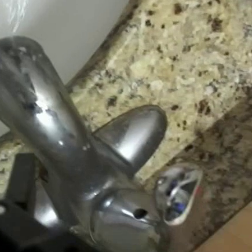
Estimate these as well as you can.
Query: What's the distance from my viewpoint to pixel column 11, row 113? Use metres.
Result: 0.21 metres
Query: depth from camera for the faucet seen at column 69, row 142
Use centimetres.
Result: 22 centimetres
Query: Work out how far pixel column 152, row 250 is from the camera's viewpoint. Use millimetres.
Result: 225 millimetres
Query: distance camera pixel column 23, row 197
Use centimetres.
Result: 12 centimetres
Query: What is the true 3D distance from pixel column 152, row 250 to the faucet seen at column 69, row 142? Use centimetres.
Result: 7 centimetres
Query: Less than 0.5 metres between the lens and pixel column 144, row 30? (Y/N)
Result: Y
